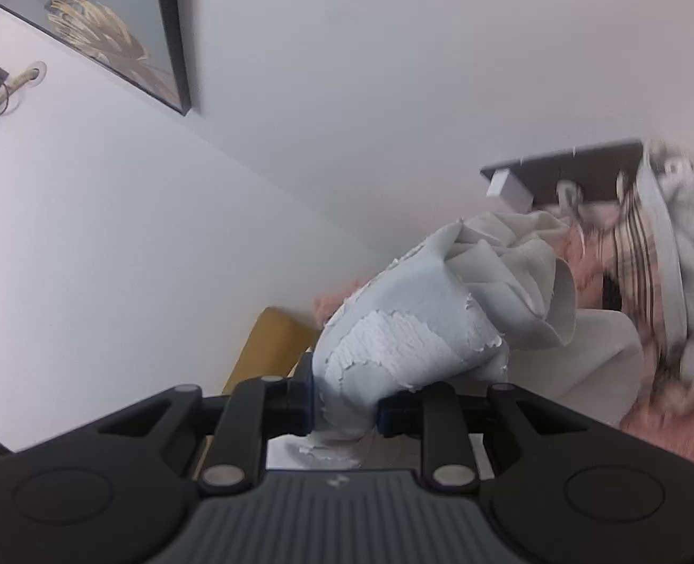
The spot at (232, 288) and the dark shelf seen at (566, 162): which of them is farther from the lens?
the spot at (232, 288)

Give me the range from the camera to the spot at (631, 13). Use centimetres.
about 17.3 cm

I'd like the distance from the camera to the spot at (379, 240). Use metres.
about 1.191 m

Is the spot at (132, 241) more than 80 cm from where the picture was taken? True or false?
true

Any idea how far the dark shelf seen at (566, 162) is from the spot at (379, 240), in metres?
about 0.824 m

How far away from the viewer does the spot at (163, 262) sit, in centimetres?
about 126.3 cm

